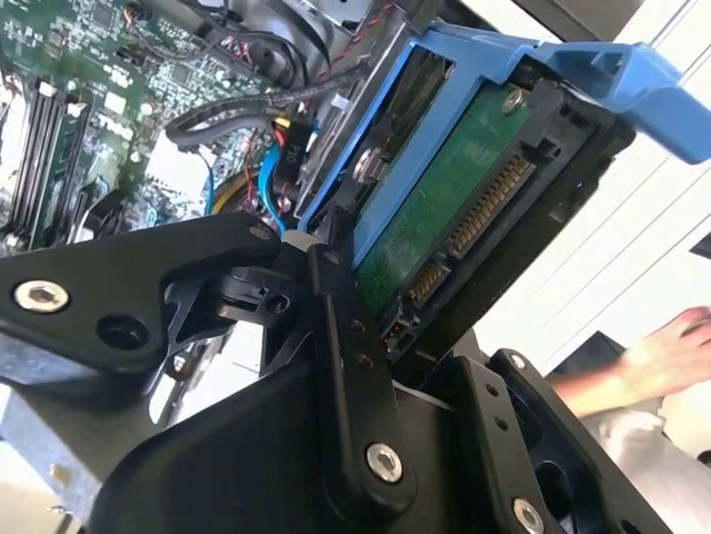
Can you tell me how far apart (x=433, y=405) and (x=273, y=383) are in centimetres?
3.7

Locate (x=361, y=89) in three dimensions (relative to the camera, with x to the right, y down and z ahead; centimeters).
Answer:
(0.4, -8.5, 21.4)

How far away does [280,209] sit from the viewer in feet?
0.90

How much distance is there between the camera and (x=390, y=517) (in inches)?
2.43

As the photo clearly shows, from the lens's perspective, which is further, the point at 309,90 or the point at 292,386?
the point at 309,90

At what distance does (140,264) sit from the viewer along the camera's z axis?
0.08 meters

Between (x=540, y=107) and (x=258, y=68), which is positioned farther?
(x=258, y=68)

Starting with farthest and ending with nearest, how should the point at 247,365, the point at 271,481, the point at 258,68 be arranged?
the point at 258,68, the point at 247,365, the point at 271,481

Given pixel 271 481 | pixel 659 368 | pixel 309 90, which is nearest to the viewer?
pixel 271 481

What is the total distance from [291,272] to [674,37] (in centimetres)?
36.6

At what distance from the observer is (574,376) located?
65.0cm

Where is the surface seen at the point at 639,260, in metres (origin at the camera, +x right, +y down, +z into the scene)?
(0.278, -0.004, 0.425)

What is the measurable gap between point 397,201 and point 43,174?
0.34 meters

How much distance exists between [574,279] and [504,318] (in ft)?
0.26

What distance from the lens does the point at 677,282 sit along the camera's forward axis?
0.54 meters

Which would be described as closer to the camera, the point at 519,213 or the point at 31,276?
the point at 31,276

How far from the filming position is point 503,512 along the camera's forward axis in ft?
0.23

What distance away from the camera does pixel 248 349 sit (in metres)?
0.27

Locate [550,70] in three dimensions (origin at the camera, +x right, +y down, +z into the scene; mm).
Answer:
(43, -43, 96)

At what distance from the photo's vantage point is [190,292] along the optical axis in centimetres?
9.6

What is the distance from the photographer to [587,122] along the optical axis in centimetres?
8.3

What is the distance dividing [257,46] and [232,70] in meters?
0.03

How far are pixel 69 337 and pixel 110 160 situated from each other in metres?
0.34
